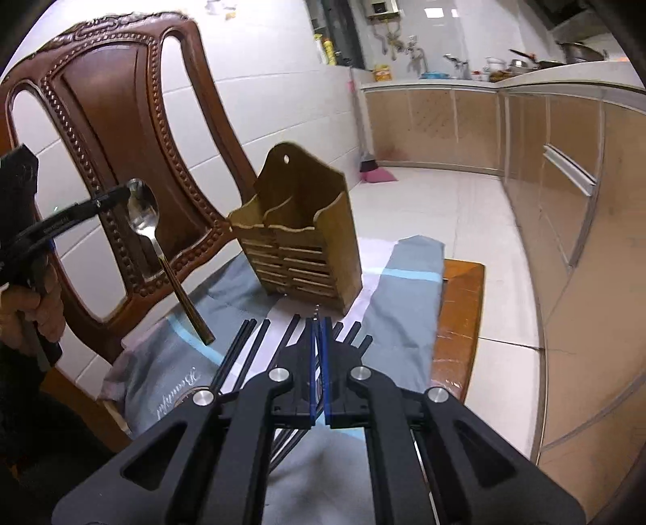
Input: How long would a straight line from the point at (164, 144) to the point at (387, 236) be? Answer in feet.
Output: 3.6 feet
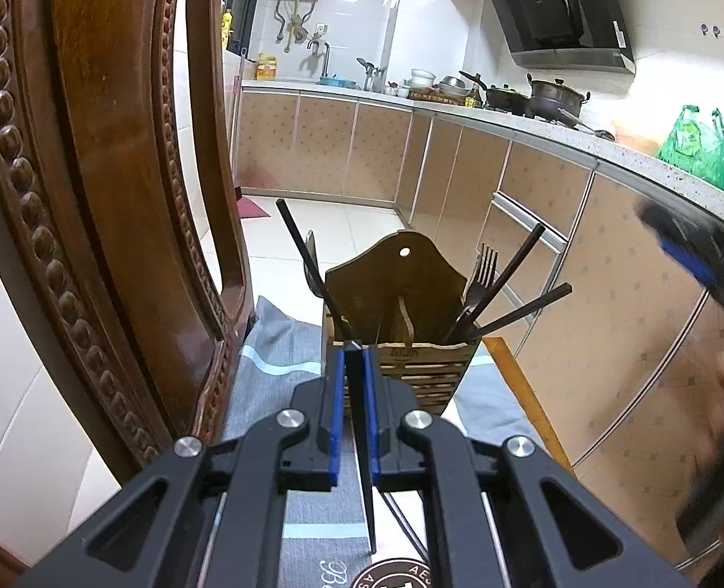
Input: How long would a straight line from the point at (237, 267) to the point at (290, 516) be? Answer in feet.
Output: 0.9 feet
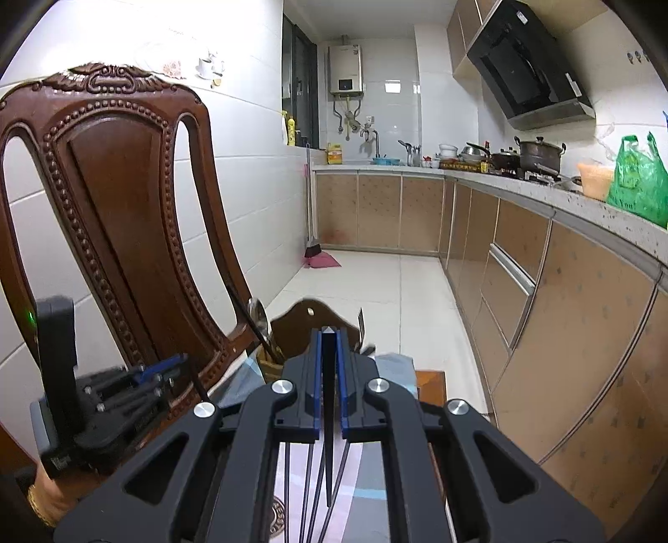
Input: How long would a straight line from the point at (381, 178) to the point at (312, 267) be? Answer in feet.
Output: 3.1 feet
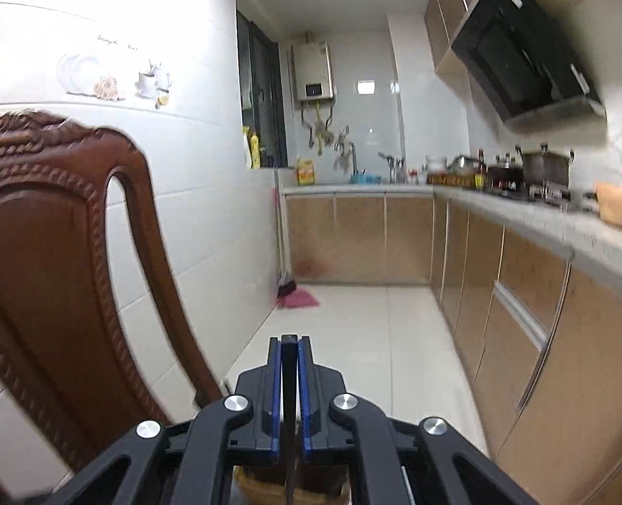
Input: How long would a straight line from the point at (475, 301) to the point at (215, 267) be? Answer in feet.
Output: 3.8 feet
